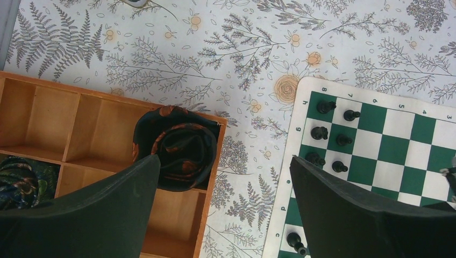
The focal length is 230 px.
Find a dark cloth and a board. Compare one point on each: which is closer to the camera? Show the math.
Dark cloth: pixel (176, 134), depth ≈ 25.3 cm
Board: pixel (396, 155), depth ≈ 32.0 cm
Comparison: 25.3 < 32.0
Closer to the camera: dark cloth
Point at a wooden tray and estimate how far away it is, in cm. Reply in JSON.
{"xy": [61, 134], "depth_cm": 30.4}
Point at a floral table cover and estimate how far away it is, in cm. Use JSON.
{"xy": [214, 56], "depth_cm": 31.4}
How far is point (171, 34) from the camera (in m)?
0.31
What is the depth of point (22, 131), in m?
0.29
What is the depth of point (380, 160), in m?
0.32
